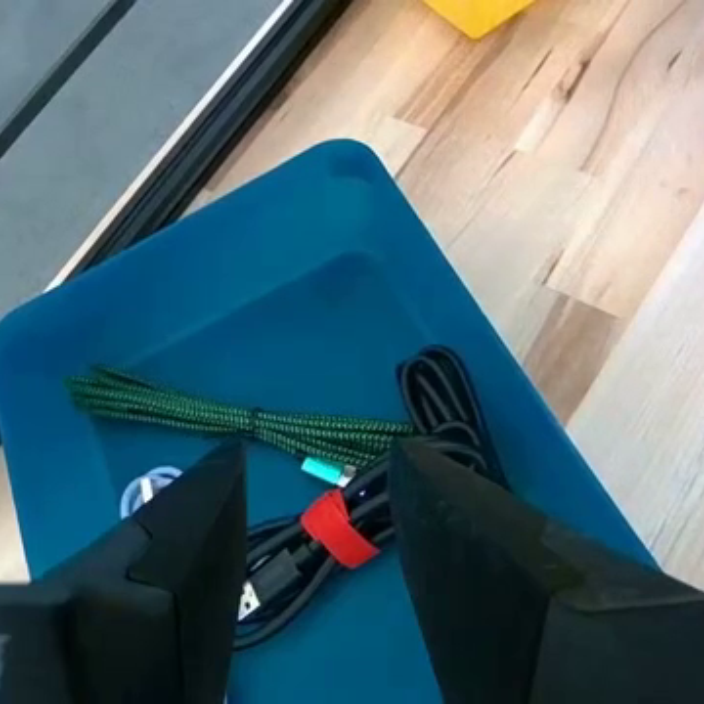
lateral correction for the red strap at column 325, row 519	Right
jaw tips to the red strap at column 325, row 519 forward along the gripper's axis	10 centimetres
